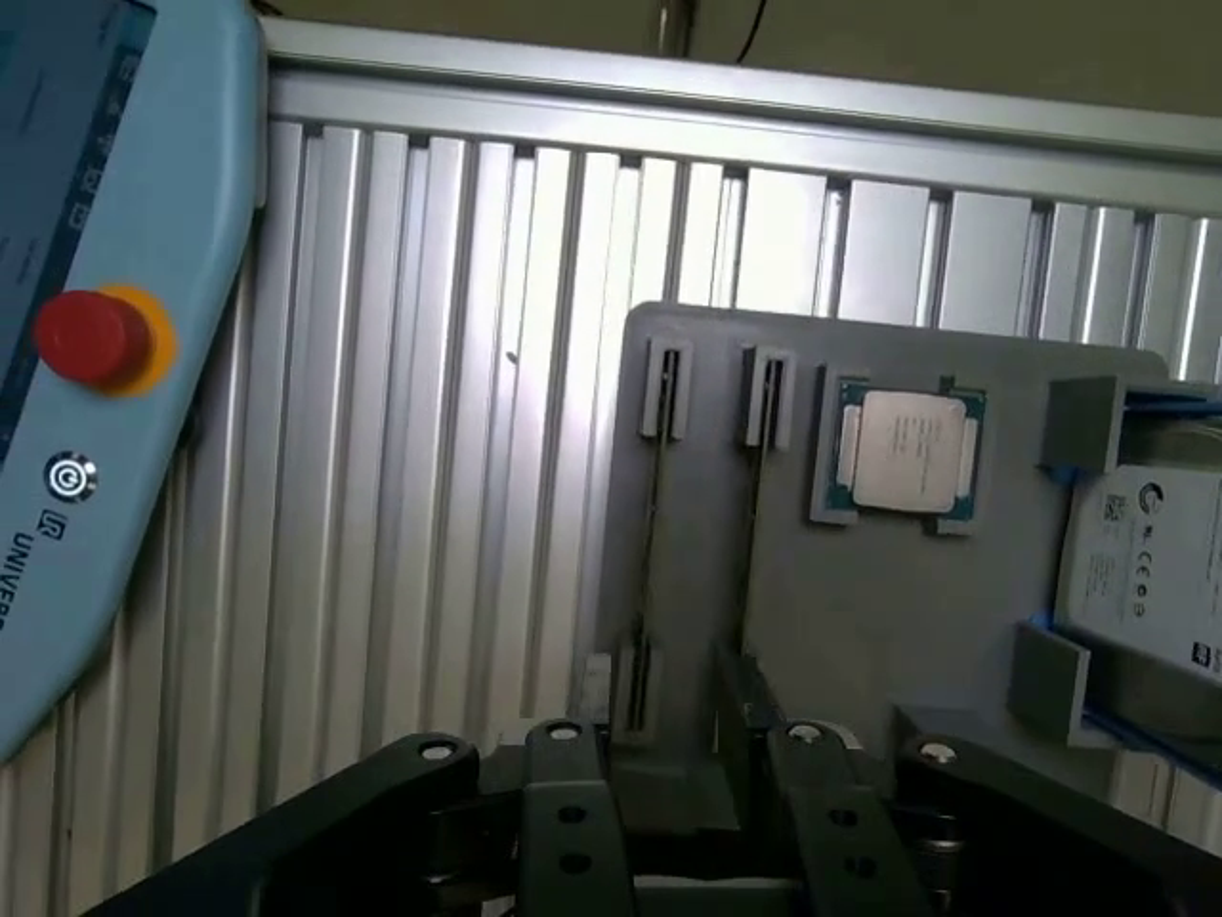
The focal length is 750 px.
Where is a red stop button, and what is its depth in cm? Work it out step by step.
Location: (90, 335)
Edges: (78, 381), (106, 296)
Apparent size = √((106 - 78)² + (381 - 296)²) = 89 px
True size ≈ 2.8 cm
Distance = focal length · true size / apparent size = 750 · 2.8 / 89 = 23.6 cm
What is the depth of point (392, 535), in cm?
29.3
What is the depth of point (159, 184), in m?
0.246
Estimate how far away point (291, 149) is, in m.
0.283
